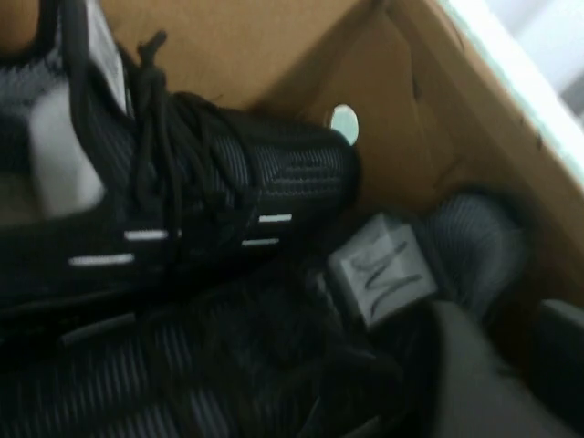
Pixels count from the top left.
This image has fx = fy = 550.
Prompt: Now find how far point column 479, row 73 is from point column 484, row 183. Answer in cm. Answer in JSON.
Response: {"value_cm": 4.9}

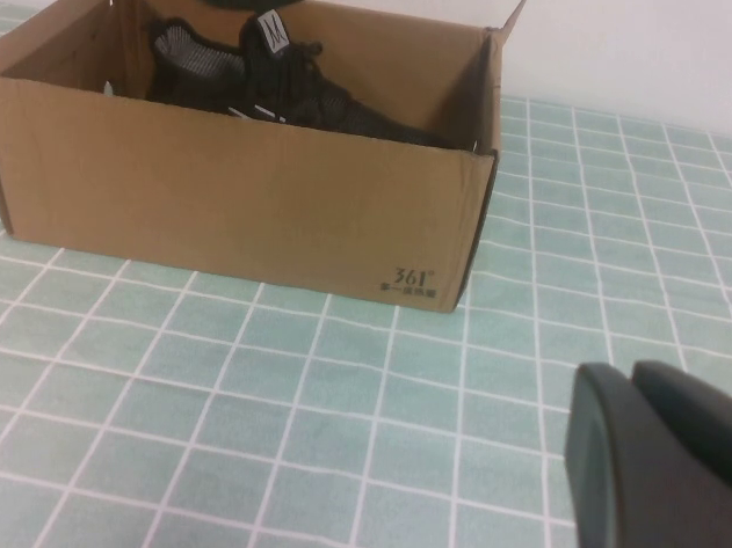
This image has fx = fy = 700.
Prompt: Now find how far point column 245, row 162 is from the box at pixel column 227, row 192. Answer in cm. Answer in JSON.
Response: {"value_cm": 2.8}

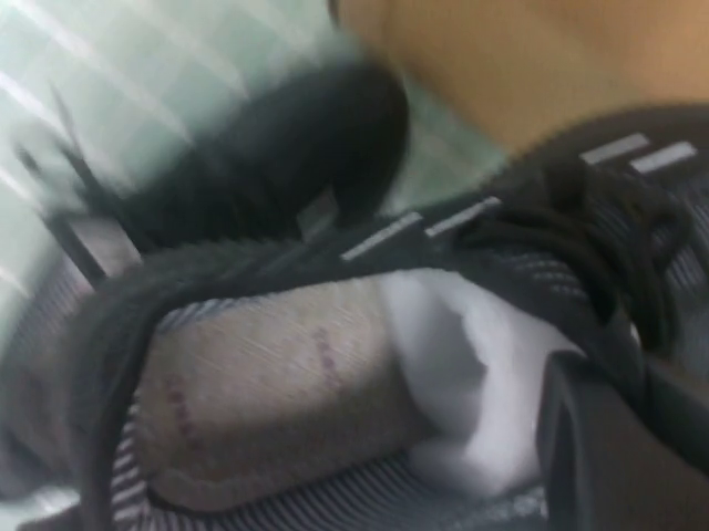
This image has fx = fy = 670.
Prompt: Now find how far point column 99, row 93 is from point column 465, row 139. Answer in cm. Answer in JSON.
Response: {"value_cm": 29.0}

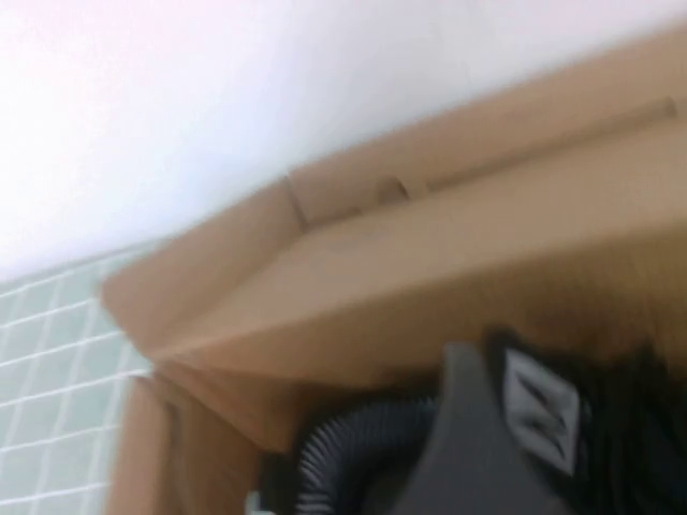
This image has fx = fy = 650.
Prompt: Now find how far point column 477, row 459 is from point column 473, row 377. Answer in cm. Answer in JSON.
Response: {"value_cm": 2.4}

